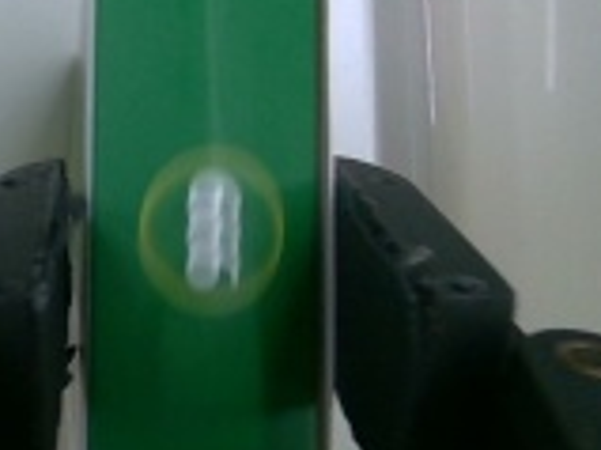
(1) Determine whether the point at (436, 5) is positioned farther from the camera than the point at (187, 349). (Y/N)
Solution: Y
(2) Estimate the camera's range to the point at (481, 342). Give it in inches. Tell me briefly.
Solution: In camera coordinates, the point at (481, 342) has a depth of 3.1 inches.
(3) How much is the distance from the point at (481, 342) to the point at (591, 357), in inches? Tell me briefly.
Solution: The distance of the point at (481, 342) from the point at (591, 357) is about 0.3 inches.
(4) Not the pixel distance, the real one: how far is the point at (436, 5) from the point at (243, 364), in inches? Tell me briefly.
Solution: The real-world distance between the point at (436, 5) and the point at (243, 364) is approximately 7.4 inches.
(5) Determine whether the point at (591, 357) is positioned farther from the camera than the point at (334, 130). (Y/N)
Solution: N
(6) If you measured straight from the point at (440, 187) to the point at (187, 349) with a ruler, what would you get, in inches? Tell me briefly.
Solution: The point at (440, 187) and the point at (187, 349) sit about 7.0 inches from each other.
